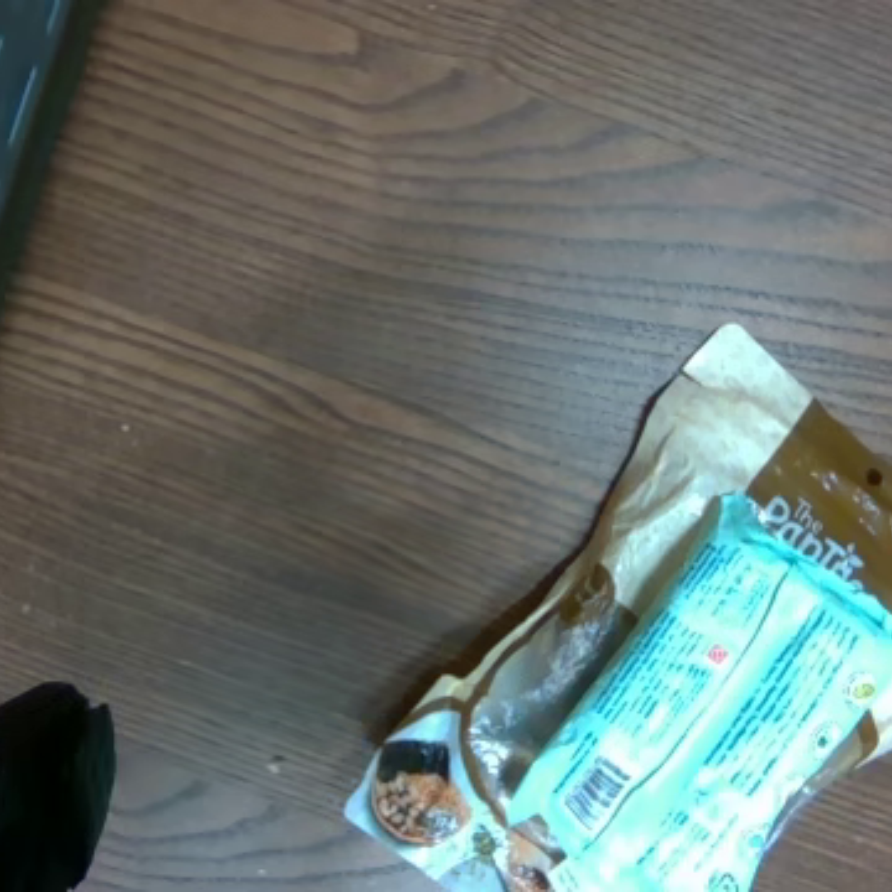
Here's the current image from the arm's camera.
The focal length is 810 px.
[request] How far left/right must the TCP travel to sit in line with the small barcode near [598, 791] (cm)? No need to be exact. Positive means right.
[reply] 4
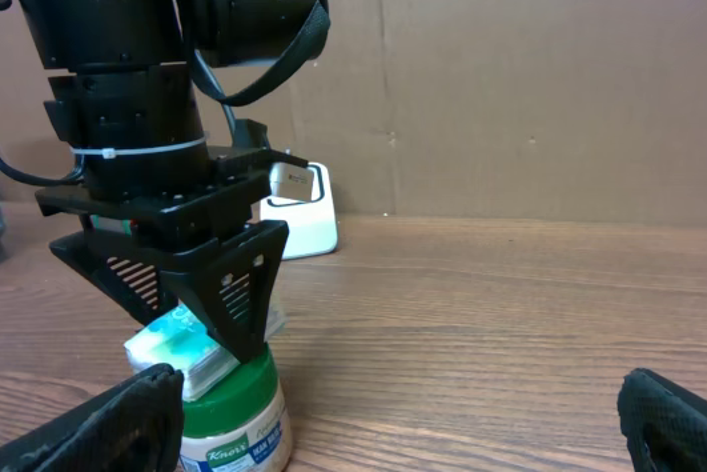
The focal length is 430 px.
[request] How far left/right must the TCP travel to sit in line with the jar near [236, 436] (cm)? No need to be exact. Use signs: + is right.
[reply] -10
